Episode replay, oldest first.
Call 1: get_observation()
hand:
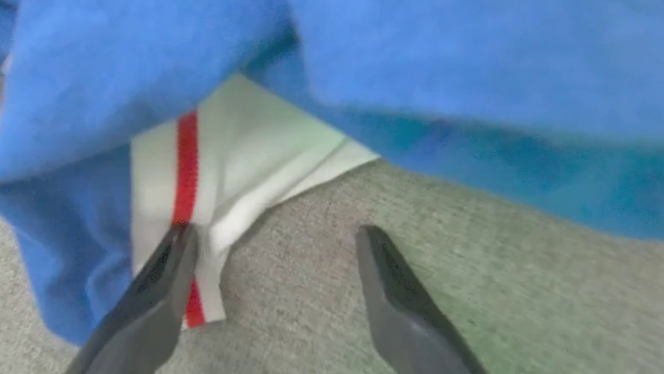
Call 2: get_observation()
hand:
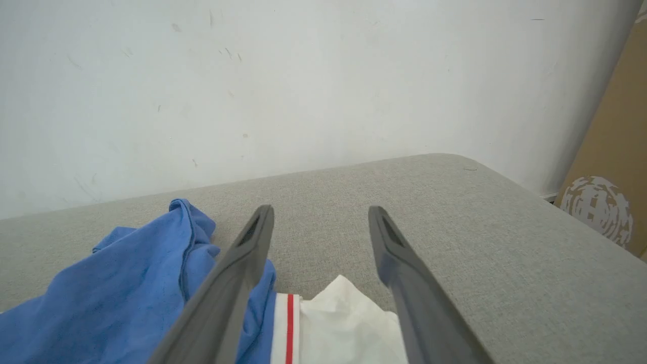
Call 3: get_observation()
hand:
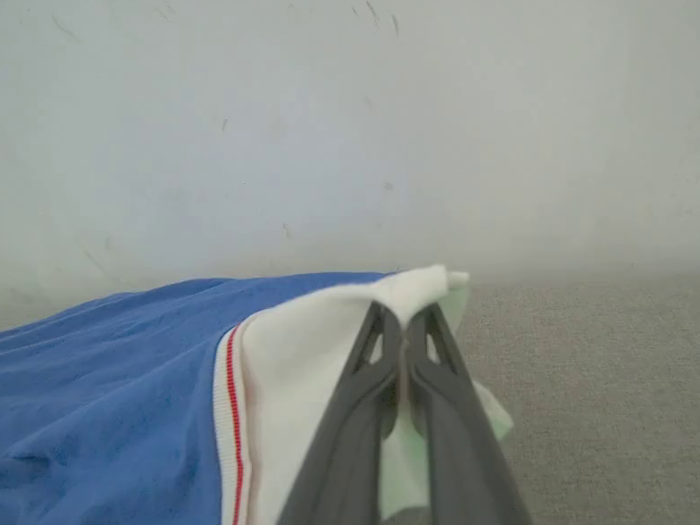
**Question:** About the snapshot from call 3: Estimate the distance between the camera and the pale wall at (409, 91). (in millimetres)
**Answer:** 395 mm

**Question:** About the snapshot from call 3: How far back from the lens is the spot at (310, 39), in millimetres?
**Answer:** 382 mm

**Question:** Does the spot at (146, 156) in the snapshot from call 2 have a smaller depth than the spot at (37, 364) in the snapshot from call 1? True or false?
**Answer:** false

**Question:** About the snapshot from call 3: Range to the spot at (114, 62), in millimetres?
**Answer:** 425 mm

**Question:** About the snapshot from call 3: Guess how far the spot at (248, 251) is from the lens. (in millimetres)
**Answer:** 549 mm

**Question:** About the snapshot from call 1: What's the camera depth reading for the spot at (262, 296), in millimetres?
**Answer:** 100 mm

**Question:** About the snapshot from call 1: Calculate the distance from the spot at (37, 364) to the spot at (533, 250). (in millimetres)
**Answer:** 122 mm

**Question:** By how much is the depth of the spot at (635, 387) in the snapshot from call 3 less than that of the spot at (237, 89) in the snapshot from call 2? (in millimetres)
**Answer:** 243 mm

